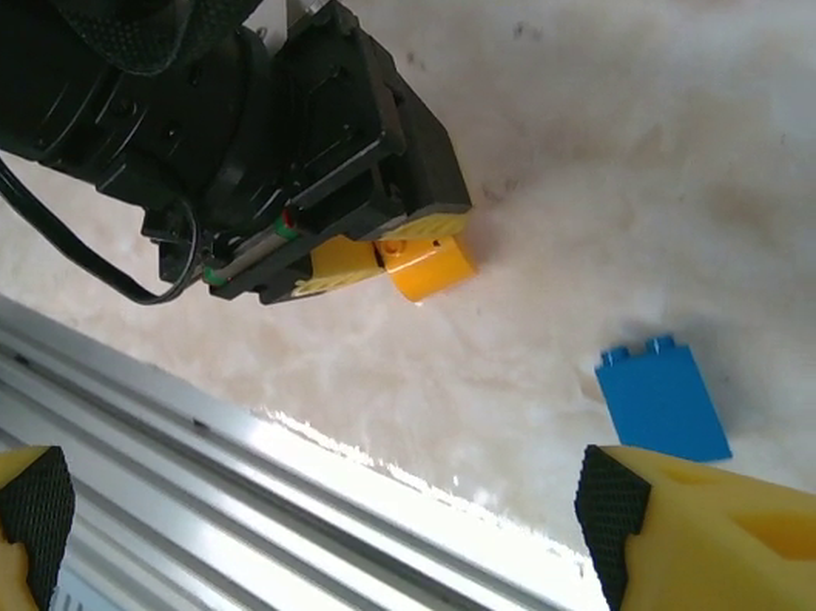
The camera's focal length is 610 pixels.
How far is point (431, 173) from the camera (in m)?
0.189
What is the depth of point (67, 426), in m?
0.379
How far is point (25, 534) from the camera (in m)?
0.080
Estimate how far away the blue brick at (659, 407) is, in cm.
19.5
